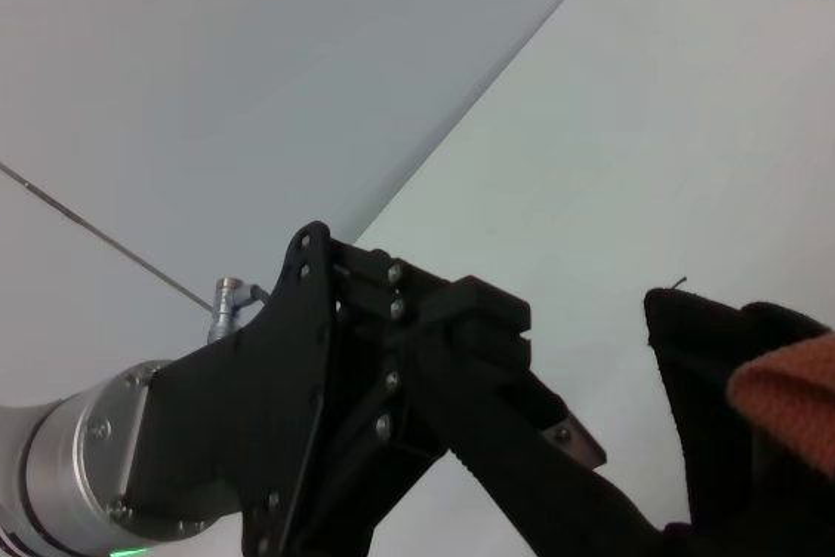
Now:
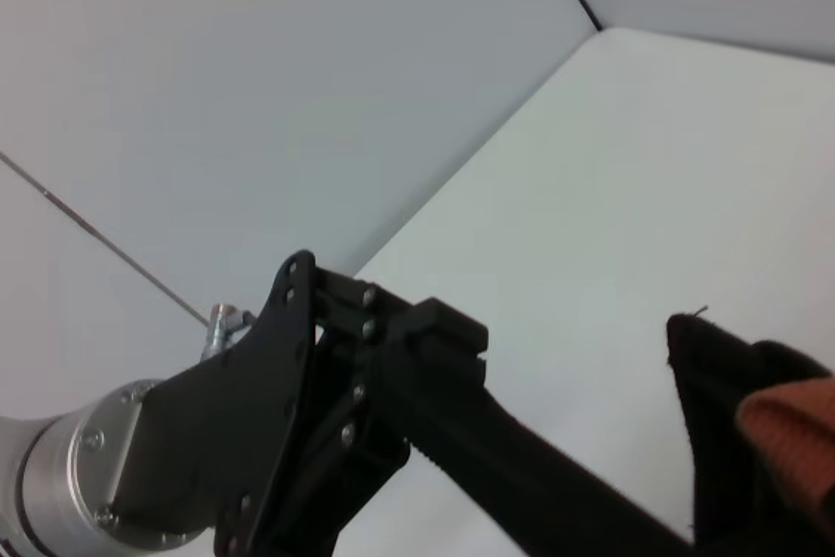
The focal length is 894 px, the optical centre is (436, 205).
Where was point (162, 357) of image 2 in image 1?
[167, 344]
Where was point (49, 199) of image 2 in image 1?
[36, 194]
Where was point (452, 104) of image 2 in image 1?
[441, 65]
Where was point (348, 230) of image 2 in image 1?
[345, 202]
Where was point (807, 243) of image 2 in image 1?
[809, 183]
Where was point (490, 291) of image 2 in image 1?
[490, 255]
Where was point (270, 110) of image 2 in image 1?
[253, 86]
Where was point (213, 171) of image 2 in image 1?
[201, 153]
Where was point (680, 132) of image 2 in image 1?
[674, 77]
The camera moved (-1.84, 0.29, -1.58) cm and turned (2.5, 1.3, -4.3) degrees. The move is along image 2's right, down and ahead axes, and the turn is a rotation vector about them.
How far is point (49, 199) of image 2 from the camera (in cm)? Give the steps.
In image 1: (36, 194)
Lens distortion: small
With the camera's turn undone = (36, 194) rotated by (-2.5, -1.3, 4.3) degrees = (12, 202)
Shift in x = 12 - 49 = -37 px
Pixels from centre = 12 - 436 = -424 px
Depth = (focal length * move right - pixels from centre * move ahead) / shift = (894 * (-1.84) - (-424) * (-1.58)) / (-37) = (-1644.96 - 669.92) / (-37) = -2314.88 / (-37) = 62.6 cm
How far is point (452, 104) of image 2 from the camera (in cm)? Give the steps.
In image 1: (441, 65)
Lens distortion: small
With the camera's turn undone = (441, 65) rotated by (-2.5, -1.3, 4.3) degrees = (430, 105)
Shift in x = 430 - 452 = -22 px
Pixels from centre = 430 - 436 = -6 px
Depth = (focal length * move right - pixels from centre * move ahead) / shift = (894 * (-1.84) - (-6) * (-1.58)) / (-22) = (-1644.96 - 9.48) / (-22) = -1654.44 / (-22) = 75.2 cm
